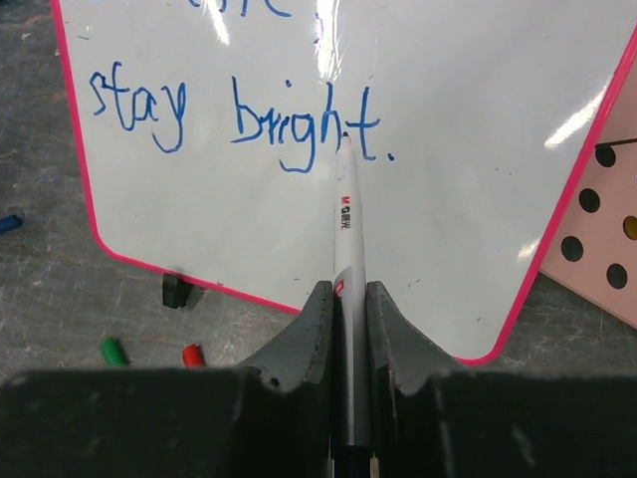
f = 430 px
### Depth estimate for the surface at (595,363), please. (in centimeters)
Around 33.2 cm.

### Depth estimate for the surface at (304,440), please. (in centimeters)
Around 6.3 cm.

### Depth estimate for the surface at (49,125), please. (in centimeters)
Around 46.5 cm.

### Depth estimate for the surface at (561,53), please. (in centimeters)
Around 20.8 cm.

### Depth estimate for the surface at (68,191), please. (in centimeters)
Around 43.9 cm.

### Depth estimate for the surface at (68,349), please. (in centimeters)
Around 39.2 cm.

